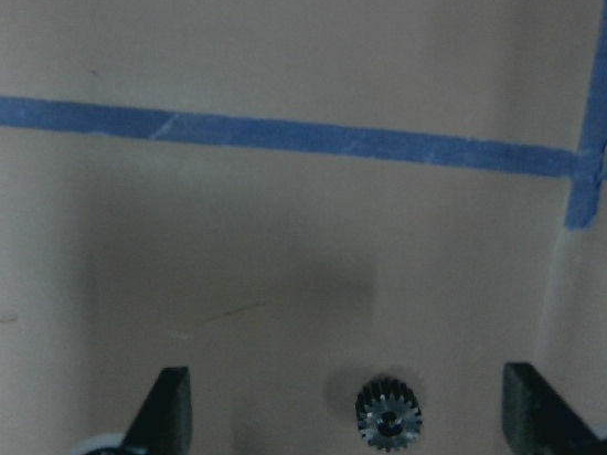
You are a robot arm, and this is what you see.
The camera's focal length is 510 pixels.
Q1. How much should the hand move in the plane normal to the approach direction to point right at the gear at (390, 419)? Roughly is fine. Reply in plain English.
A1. In the end effector's frame, pointing the fingers straight at the gear at (390, 419) calls for a shift of 2 cm to the right and 2 cm down.

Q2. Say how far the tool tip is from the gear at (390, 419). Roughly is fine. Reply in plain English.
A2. The gap between the jaw tips and the gear at (390, 419) is about 3 cm.

